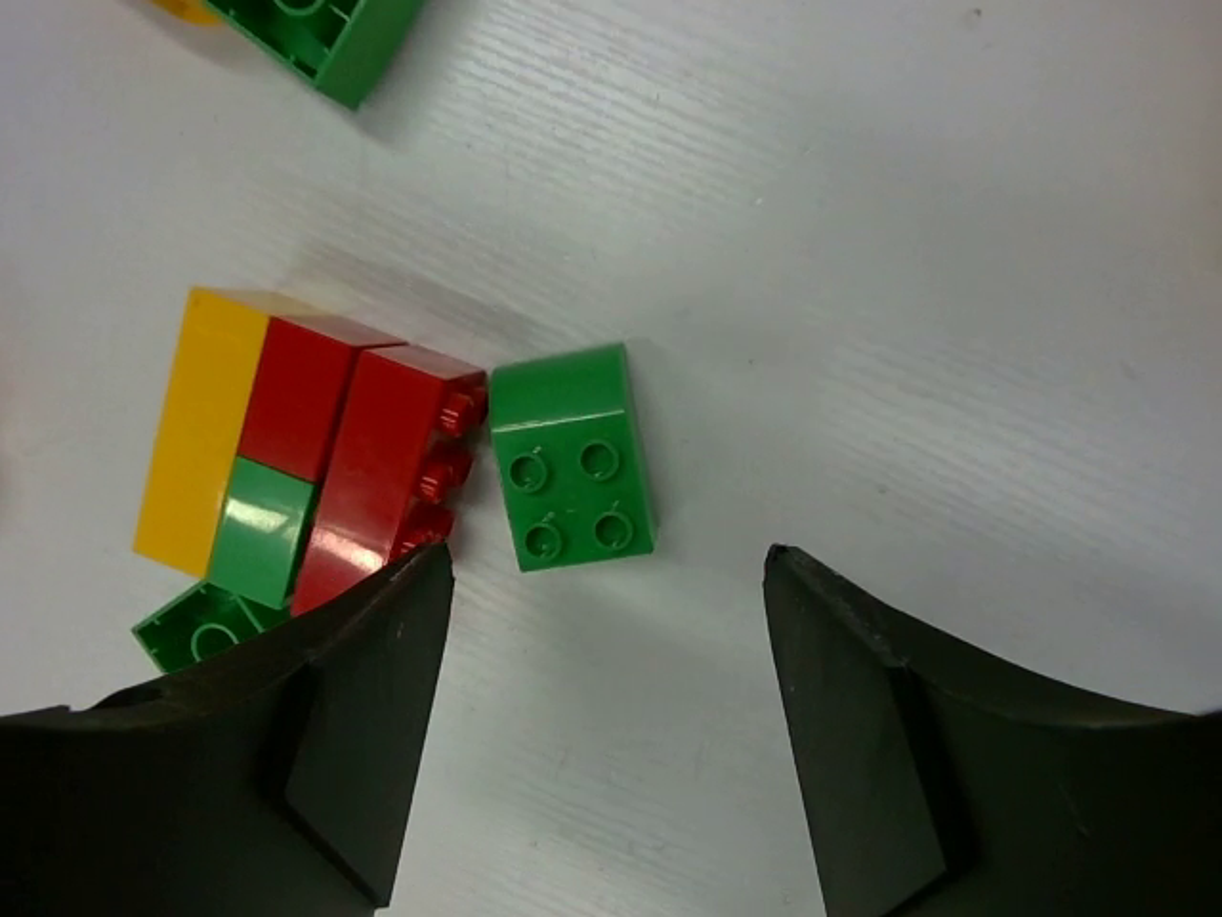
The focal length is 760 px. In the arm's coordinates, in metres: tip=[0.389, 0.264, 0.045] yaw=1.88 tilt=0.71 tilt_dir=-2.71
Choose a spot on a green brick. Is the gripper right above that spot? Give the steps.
Green brick: at (571, 484)
Going straight down, the gripper lands at: (614, 537)
Gap right in the picture ~ -0.010 m
Gap up in the picture ~ 0.012 m
Picture right, in the arm's axes = (cos(yaw), sin(yaw)) = (cos(1.88), sin(1.88)) = (-0.304, 0.953)
Picture up, in the arm's axes = (-sin(yaw), cos(yaw)) = (-0.953, -0.304)
Move = gap right * picture right + gap up * picture up = -0.010 * (-0.304, 0.953) + 0.012 * (-0.953, -0.304) = (-0.008, -0.013) m
New position = tip + move = (0.389, 0.264) + (-0.008, -0.013) = (0.381, 0.251) m
Distance to move = sqrt((-0.008)**2 + (-0.013)**2) = 0.015 m
Lined up (within 0.02 m)? 0.015 < 0.02, so yes
